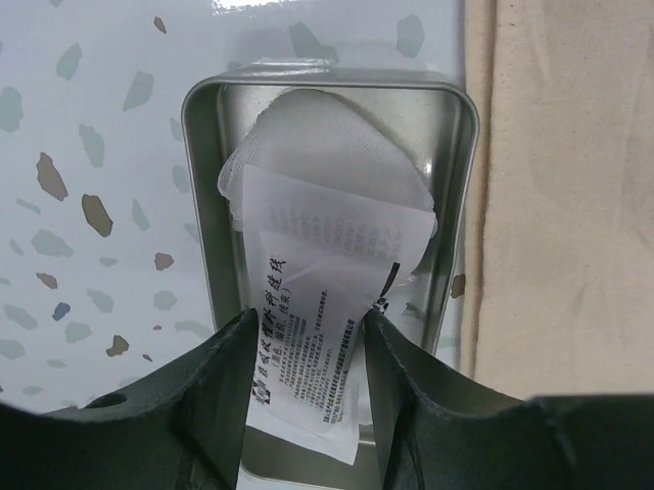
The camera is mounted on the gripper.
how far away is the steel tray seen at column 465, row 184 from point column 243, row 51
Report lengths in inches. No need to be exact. 3 inches
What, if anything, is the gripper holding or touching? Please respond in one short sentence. The gripper is holding a white packet with dark printed text.
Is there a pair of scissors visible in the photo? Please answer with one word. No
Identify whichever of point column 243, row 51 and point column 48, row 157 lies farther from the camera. point column 48, row 157
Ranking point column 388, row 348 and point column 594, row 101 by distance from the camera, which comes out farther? point column 594, row 101
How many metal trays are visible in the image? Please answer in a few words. One metal tray
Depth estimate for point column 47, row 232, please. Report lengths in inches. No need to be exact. 7 inches
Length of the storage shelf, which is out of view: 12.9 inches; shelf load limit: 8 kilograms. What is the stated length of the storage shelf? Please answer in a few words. 12.9 inches
